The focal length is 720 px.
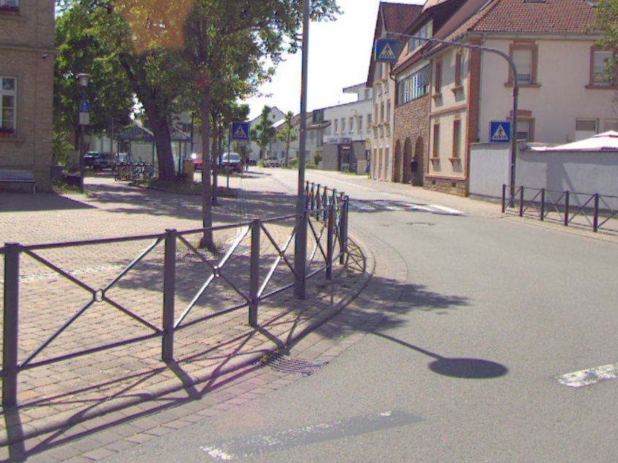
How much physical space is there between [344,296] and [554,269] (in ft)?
13.1

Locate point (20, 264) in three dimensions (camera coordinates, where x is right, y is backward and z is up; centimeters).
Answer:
(-393, -947, -43)

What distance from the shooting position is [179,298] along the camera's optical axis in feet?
25.9

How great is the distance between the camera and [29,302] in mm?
7362

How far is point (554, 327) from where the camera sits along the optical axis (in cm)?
750

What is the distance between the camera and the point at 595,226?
18.9 m

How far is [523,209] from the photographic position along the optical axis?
78.1 feet

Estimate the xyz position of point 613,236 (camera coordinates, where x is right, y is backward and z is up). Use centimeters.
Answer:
(666, -1697, -6)

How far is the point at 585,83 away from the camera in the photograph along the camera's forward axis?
33743mm

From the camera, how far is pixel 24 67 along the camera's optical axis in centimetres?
2466

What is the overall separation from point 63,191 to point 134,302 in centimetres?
1629

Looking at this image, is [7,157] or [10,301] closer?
[10,301]

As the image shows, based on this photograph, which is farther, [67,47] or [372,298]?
[67,47]

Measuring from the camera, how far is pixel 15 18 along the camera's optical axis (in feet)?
79.7

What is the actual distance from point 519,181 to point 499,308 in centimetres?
1571

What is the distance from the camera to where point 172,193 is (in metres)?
24.9

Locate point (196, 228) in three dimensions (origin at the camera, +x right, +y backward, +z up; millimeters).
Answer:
(-2301, -14496, 66)

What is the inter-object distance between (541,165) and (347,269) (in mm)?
17201

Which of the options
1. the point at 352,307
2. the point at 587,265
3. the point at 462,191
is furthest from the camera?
the point at 462,191

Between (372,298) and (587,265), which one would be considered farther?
(587,265)

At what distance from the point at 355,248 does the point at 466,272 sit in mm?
2491

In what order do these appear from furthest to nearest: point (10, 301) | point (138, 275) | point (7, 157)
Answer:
point (7, 157) → point (138, 275) → point (10, 301)

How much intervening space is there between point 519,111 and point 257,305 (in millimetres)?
28322
